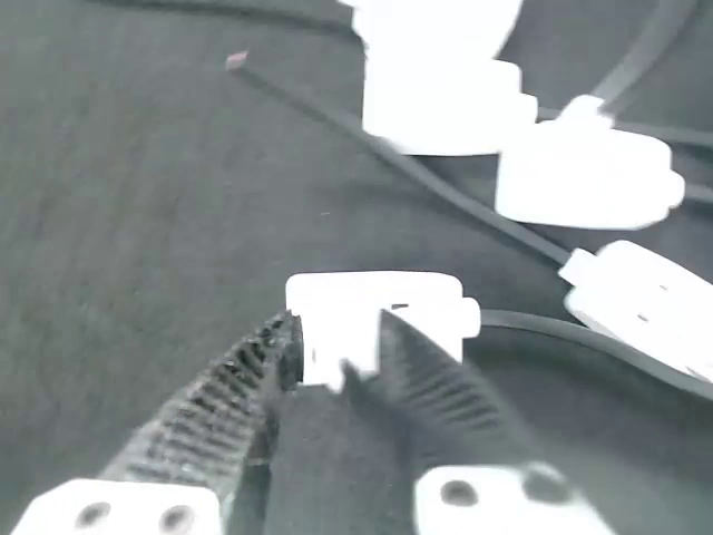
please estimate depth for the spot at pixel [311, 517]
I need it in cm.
17.4 centimeters
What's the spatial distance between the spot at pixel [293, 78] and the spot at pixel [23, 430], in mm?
163 millimeters
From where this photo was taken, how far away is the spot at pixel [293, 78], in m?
0.194 meters
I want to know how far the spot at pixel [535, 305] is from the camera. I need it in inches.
7.0 inches
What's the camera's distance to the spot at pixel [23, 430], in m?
0.184 meters
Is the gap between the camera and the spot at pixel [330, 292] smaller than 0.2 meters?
yes
